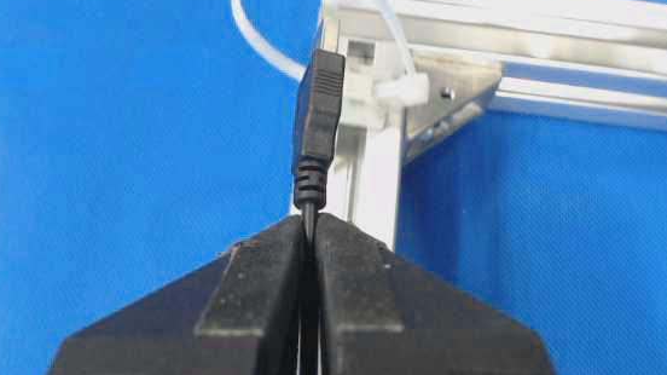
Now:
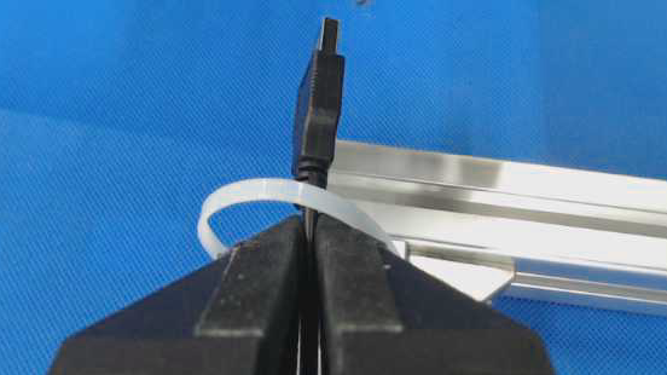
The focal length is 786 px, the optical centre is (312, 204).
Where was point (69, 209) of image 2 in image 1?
[113, 39]
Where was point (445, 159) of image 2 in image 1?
out of view
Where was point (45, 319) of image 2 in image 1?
[95, 126]
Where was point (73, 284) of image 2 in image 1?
[118, 99]
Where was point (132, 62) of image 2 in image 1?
out of view
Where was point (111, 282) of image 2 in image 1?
[152, 97]
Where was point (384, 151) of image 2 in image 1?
out of view
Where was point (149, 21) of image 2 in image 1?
out of view
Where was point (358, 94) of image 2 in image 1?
out of view
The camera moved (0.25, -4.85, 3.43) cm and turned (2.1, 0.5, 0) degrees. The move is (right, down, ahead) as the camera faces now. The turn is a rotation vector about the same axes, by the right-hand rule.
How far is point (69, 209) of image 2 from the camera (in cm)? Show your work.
In image 1: (113, 39)
Lens distortion: small
With the camera's turn undone = (113, 39) rotated by (-2.1, -0.5, 0) degrees = (107, 69)
Shift in y = 69 - 209 = -140 px
Pixels from centre = 69 - 204 = -135 px
Depth = (focal length * move down - pixels from centre * move ahead) / shift = (786 * (-4.85) - (-135) * 3.43) / (-140) = (-3812.1 - (-463.05)) / (-140) = -3349.05 / (-140) = 23.9 cm
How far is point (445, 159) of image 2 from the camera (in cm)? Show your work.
In image 1: out of view, so can't triangulate
Estimated depth ~ 21.8 cm
